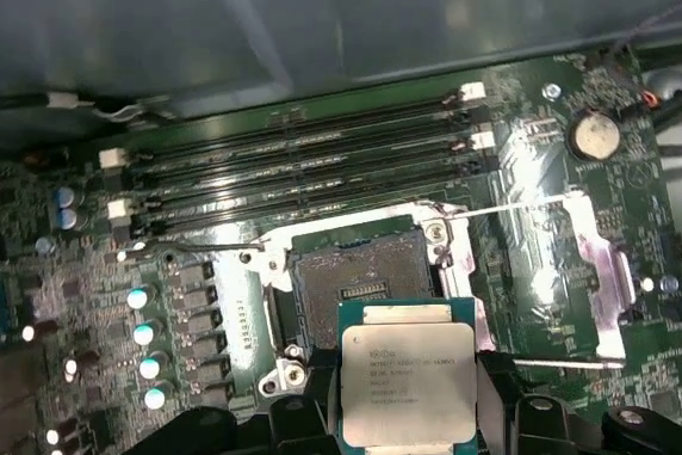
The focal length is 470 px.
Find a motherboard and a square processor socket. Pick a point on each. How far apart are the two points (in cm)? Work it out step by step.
Motherboard: pixel (181, 259), depth ≈ 20.3 cm
Square processor socket: pixel (385, 268), depth ≈ 20.3 cm
Difference across the image ≈ 8.8 cm
Depth difference = 20.3 - 20.3 = 0.0 cm
Distance = sqrt(difference across the image^2 + depth difference^2) = sqrt(8.8^2 + 0.0^2) = 8.8 cm
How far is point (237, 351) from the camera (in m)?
0.202
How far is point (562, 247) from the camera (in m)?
0.211
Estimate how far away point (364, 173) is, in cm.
20.6
